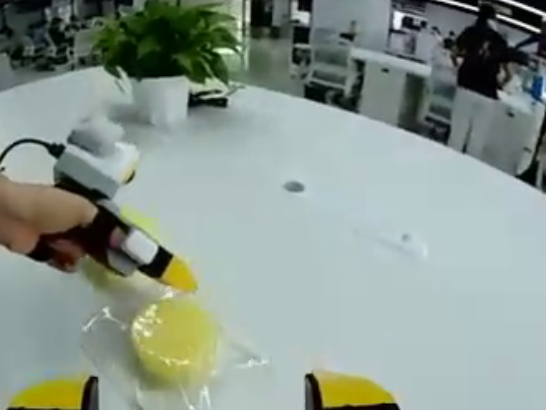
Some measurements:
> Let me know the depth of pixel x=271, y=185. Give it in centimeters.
61.9 cm.
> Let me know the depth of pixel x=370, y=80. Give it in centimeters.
302.3 cm.
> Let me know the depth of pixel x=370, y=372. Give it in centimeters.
31.0 cm.
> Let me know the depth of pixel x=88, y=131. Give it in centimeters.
28.4 cm.
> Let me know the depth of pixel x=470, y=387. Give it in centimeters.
29.5 cm.
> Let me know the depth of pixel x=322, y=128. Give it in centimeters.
93.1 cm.
